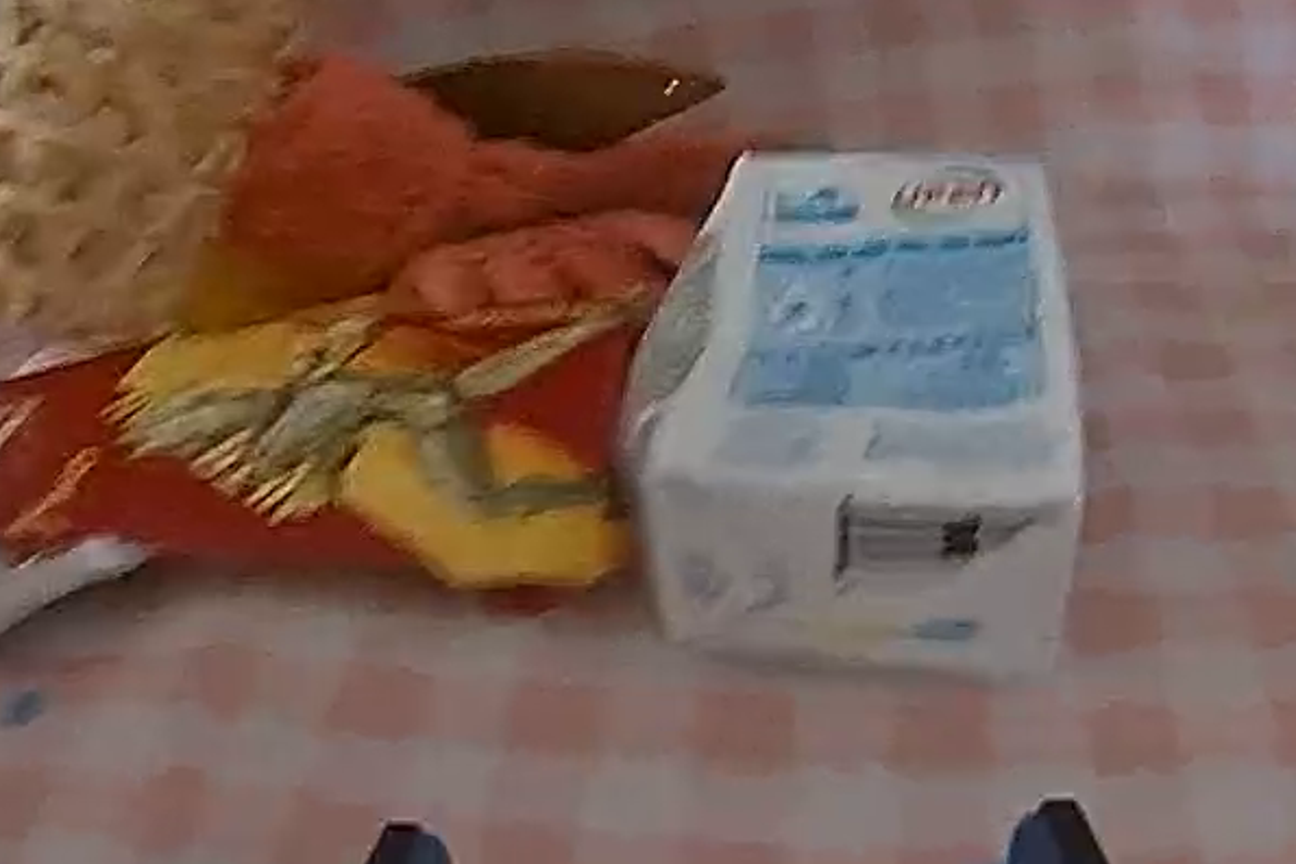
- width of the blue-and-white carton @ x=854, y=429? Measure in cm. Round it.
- It's about 7 centimeters across.
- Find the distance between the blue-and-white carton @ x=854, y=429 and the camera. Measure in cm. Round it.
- I'd say 21 centimeters.
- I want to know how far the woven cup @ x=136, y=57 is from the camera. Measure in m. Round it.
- It's 0.27 meters away.
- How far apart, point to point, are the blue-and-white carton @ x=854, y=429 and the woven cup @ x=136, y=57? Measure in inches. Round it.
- Best guess: 7 inches.
